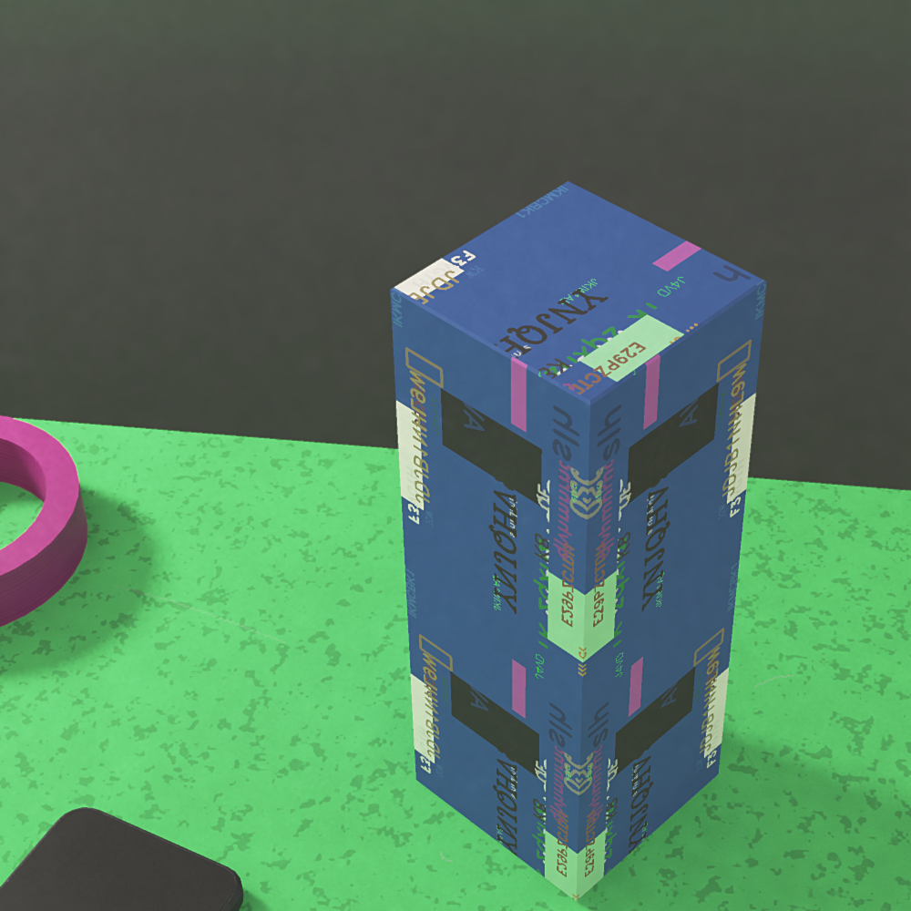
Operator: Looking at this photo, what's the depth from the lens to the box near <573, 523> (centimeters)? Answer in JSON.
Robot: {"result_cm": 54.0}
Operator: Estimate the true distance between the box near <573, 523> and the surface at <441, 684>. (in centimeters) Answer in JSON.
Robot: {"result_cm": 11.6}
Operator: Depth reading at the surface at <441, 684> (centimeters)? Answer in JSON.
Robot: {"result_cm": 63.7}
